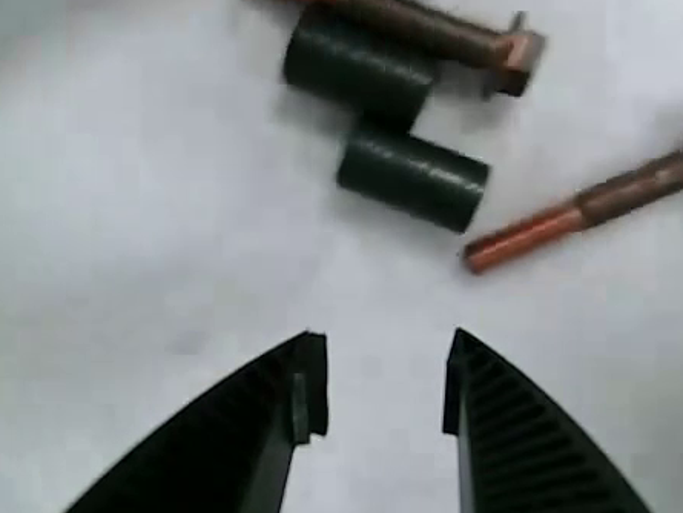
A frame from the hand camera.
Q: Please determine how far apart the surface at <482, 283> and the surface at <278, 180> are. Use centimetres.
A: roughly 6.0 centimetres
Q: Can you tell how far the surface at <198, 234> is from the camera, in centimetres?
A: 18.8 centimetres from the camera.
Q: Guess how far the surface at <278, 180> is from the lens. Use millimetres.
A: That's 183 millimetres.
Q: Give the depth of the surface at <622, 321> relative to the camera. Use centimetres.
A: I'd estimate 17.9 centimetres.
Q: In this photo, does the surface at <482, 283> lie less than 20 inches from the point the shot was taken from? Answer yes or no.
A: yes
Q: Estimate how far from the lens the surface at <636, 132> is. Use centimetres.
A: About 17.0 centimetres.
